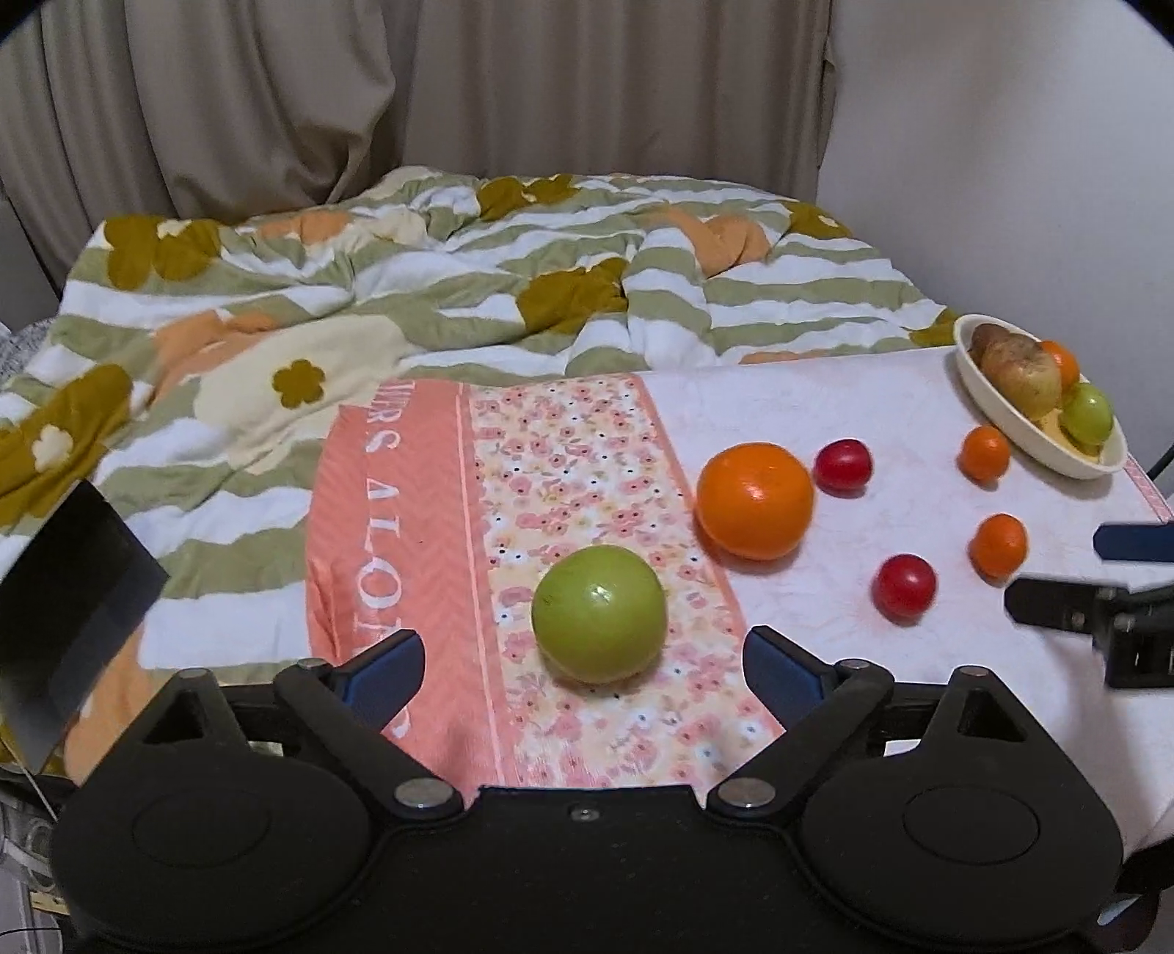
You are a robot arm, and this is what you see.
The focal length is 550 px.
Jaw opening for the green apple near (596, 614)? approximately 5.0 cm
Can you tell how far the green apple near (596, 614) is from the camera? approximately 18.9 cm
Distance of the cream plate near (1033, 442) relative to the green apple near (596, 614)? approximately 34.9 cm
